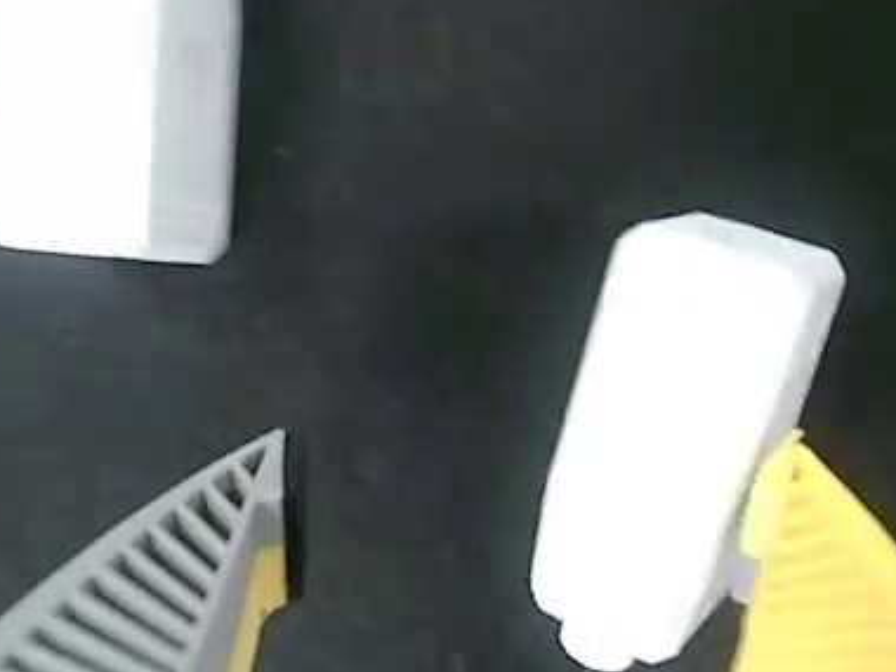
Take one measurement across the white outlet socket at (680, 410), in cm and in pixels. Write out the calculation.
Actual size ≈ 5.9 cm
Edge pixels: (594, 671), (742, 226)
Apparent size = sqrt((742 - 594)^2 + (671 - 226)^2) = 469 px
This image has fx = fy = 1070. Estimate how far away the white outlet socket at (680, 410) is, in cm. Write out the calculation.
Depth = focal length * actual size / apparent size = 1070 * 5.9 / 469 = 13.5 cm
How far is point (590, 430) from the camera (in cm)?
13.3
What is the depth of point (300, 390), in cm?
15.2
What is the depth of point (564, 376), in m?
0.149
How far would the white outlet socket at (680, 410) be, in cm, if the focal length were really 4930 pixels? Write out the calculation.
Depth = focal length * actual size / apparent size = 4930 * 5.9 / 469 = 62.0 cm
